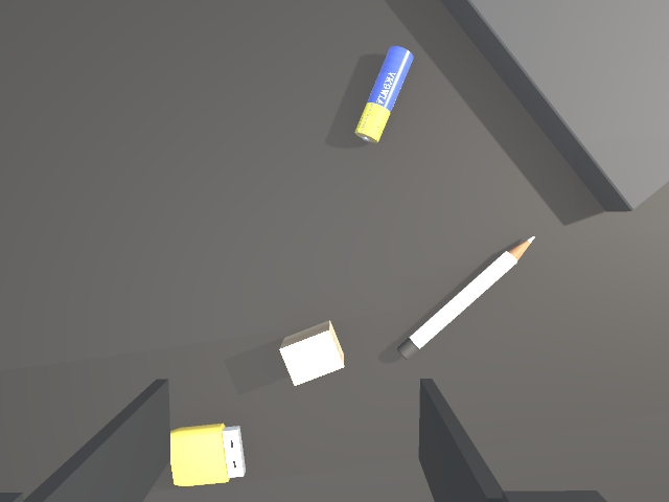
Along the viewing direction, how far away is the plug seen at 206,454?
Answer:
24.4 cm
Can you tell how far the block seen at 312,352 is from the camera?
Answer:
22.6 cm
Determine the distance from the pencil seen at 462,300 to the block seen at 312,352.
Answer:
9.2 cm
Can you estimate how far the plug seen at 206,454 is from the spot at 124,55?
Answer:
23.8 cm
